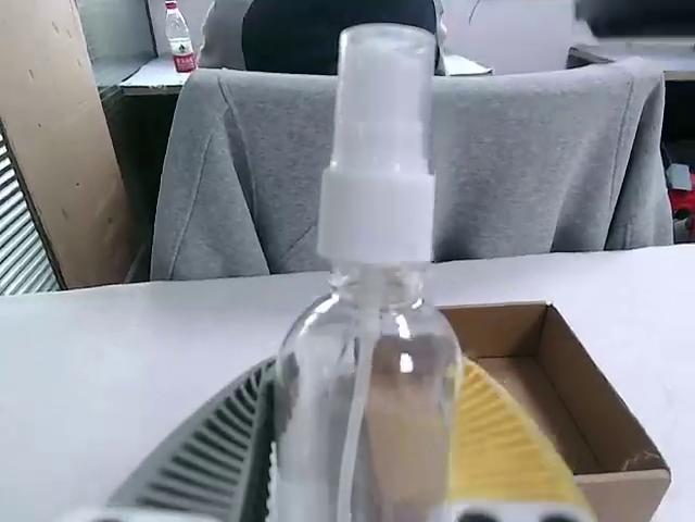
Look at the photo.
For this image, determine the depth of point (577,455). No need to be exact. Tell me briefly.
In this image, the depth of point (577,455) is roughly 14 in.
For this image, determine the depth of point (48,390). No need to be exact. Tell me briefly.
In this image, the depth of point (48,390) is roughly 16 in.
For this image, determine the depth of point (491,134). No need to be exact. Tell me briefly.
In this image, the depth of point (491,134) is roughly 22 in.
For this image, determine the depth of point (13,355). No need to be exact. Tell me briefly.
In this image, the depth of point (13,355) is roughly 18 in.
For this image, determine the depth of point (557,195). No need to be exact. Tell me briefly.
In this image, the depth of point (557,195) is roughly 24 in.
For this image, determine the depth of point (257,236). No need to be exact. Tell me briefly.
In this image, the depth of point (257,236) is roughly 23 in.
